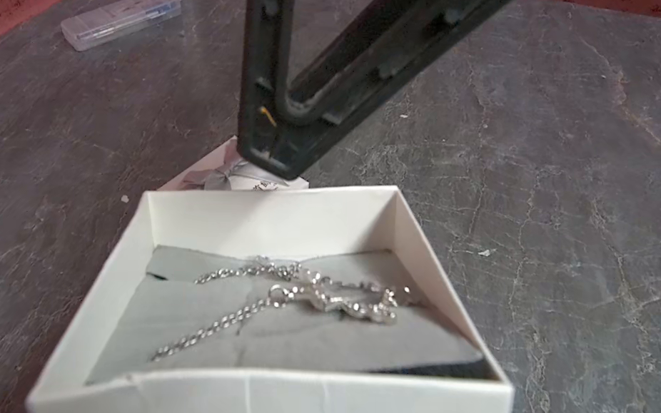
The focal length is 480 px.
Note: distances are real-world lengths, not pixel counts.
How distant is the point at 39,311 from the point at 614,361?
0.32 m

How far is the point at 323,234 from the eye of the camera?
137 millimetres

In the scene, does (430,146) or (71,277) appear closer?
(71,277)

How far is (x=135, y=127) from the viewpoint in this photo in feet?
1.27

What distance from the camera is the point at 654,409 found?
0.26 metres

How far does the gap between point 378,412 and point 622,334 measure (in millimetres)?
268

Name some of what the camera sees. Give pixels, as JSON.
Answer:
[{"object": "necklace", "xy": [306, 291]}, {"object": "clear plastic case", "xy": [122, 14]}]

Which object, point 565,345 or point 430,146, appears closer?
point 565,345

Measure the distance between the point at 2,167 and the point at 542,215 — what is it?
0.40 meters

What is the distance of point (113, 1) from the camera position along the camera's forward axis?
21.11 inches

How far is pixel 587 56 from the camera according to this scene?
19.36 inches

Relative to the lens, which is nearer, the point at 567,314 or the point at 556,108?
the point at 567,314

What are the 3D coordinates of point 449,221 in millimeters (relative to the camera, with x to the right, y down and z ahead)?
(78, 9, 339)

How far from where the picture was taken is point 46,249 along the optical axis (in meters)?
0.30

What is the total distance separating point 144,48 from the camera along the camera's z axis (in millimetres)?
474

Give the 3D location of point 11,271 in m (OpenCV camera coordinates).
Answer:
(-0.203, 0.039, 0.287)

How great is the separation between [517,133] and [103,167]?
0.33 m

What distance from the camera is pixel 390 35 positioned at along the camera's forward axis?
9.9 cm
